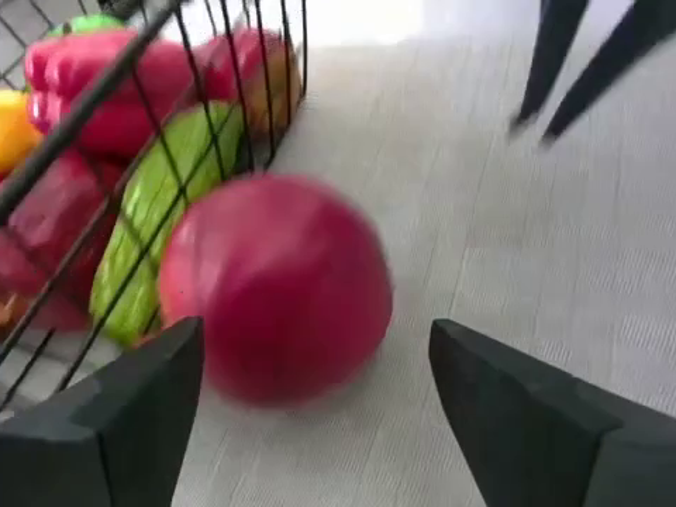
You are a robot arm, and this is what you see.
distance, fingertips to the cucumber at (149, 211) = 11.2 centimetres
